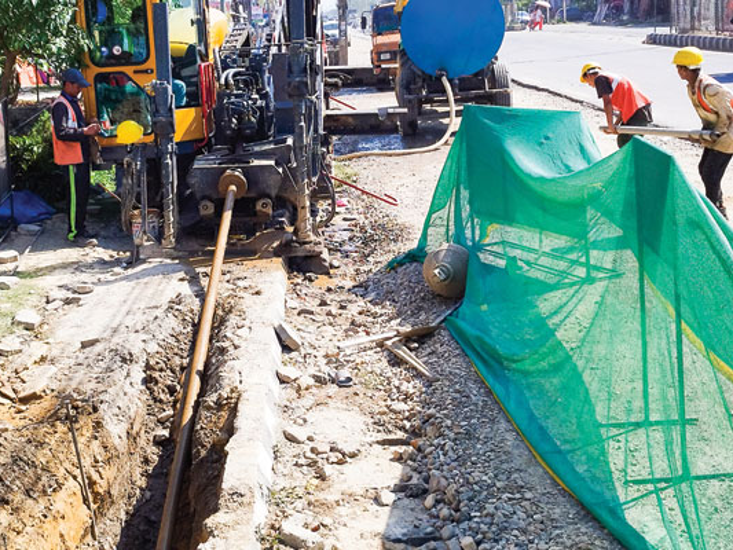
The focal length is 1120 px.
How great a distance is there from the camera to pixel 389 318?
8.48 meters

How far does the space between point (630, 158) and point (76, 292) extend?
5274 millimetres

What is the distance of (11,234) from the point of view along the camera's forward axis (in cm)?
1124

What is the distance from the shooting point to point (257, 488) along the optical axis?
5.37 m

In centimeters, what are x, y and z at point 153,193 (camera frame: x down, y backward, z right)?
(-83, -1122, -215)

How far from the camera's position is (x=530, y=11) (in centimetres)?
7395

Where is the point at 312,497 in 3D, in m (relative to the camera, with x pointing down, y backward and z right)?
(1.09, -5.52, -0.26)

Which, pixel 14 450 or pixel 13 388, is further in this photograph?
pixel 13 388

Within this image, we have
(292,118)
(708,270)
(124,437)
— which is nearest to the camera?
(708,270)

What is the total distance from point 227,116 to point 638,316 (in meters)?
6.70

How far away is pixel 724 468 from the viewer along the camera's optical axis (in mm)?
4306

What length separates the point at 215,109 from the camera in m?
11.2

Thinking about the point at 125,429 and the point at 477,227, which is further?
the point at 477,227

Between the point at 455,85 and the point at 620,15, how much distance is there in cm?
4865

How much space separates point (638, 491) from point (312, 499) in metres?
1.54

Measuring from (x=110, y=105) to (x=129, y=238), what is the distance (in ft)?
4.43

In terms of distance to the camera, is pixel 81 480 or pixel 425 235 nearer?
pixel 81 480

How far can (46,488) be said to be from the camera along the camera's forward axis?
5487mm

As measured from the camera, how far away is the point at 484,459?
5.72 m

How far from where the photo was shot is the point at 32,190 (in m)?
12.3

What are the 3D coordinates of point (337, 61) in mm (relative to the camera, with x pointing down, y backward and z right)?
(-5919, -31197, -810)

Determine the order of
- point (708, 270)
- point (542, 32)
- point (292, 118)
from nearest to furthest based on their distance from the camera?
point (708, 270) → point (292, 118) → point (542, 32)

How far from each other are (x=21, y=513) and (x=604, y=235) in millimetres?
3150
